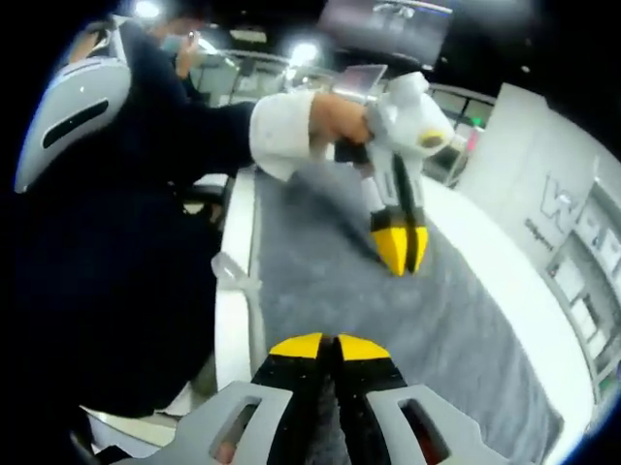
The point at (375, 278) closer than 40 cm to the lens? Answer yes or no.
Yes
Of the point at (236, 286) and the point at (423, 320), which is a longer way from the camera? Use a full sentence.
Of the point at (236, 286) and the point at (423, 320), the one with the larger depth is the point at (423, 320).
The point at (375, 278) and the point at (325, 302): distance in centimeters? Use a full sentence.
The distance separating the point at (375, 278) and the point at (325, 302) is roughly 6.2 cm.
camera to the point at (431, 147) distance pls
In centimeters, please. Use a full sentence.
The distance from the camera to the point at (431, 147) is 17.3 cm.
